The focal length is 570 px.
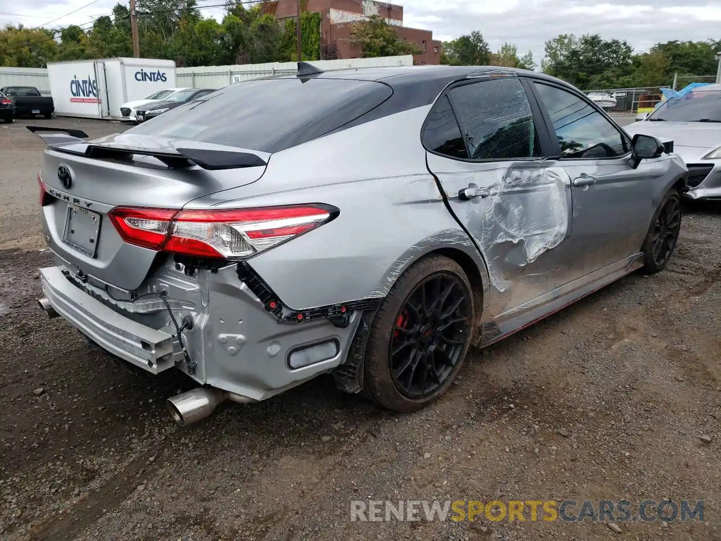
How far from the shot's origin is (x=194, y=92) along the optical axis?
70.8ft

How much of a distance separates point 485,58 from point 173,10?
36.4 m

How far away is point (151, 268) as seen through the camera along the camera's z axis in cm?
214

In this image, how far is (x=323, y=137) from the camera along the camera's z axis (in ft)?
7.86

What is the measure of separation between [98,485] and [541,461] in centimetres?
188

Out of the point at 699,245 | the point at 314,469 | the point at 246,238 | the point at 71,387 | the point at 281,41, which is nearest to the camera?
the point at 246,238

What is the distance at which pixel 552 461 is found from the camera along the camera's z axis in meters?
2.51

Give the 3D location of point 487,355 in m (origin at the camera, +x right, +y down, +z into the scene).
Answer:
(0.78, 0.53, 3.50)

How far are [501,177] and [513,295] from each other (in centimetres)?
69

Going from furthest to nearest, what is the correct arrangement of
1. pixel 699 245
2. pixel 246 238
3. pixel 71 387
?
pixel 699 245
pixel 71 387
pixel 246 238

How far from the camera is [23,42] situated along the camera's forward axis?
201 ft

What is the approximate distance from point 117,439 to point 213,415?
44 cm

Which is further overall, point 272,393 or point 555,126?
point 555,126

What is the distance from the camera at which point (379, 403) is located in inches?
107

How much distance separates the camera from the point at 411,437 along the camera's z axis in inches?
105

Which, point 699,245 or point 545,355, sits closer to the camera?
point 545,355

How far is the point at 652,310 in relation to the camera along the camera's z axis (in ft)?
13.9

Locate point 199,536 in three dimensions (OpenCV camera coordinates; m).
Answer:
(-0.59, 0.98, 2.09)

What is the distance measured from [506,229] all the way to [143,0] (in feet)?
265

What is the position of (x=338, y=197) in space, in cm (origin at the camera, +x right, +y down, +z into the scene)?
(-9, -29, 225)

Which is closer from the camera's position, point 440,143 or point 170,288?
point 170,288

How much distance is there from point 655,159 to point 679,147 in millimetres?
3455

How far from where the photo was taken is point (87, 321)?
2.48 metres
